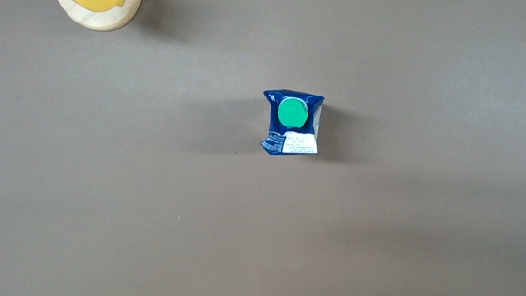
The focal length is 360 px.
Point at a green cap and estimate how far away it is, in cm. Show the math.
Pixel: (293, 108)
Opposite edges: (293, 97), (293, 127)
Size in pixels = 127 - 97 = 30 px
True size ≈ 3.2 cm
Distance from the camera = focal length · true size / size in pixels = 360 · 3.2 / 30 = 38.4 cm
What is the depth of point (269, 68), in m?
0.581
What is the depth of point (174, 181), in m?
0.625
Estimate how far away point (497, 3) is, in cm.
55.3
